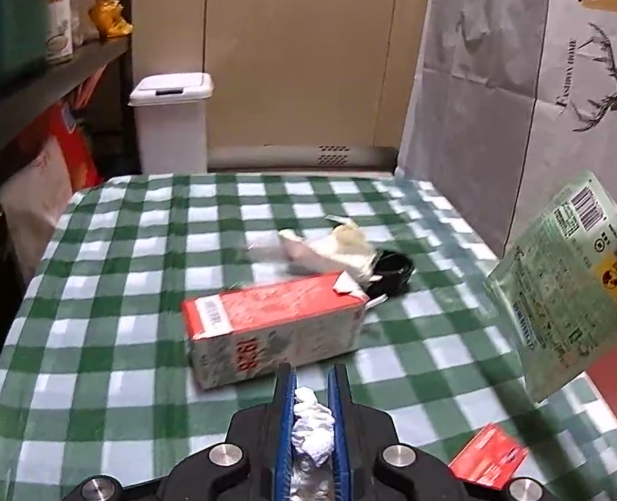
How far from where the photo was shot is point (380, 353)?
0.974ft

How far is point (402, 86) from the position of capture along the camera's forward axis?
1.212m

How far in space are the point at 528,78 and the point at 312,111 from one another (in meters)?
0.709

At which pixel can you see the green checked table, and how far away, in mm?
(99,372), 254 mm

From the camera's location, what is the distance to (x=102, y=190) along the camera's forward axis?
1.556 ft

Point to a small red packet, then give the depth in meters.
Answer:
(488, 456), 0.198 meters

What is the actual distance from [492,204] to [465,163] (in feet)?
0.454

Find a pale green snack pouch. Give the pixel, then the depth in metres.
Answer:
[578, 285], 0.195 metres

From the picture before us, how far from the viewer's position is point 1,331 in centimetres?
47.2

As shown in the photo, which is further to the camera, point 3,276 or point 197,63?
point 197,63

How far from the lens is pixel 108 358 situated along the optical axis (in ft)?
0.874

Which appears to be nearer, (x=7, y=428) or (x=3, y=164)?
(x=7, y=428)

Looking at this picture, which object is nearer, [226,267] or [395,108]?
[226,267]

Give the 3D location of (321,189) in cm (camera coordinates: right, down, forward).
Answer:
(1.6, -7.7, 52.1)

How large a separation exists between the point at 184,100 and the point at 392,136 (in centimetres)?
72.5

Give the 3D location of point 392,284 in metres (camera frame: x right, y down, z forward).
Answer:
(0.072, 0.029, 0.348)

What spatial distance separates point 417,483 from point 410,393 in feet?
0.708

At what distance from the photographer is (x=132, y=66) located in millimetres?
976

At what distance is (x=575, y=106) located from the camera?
1.799 ft

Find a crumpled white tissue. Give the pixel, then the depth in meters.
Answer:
[313, 443], 0.096 meters

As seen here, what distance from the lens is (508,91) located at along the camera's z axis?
706 millimetres
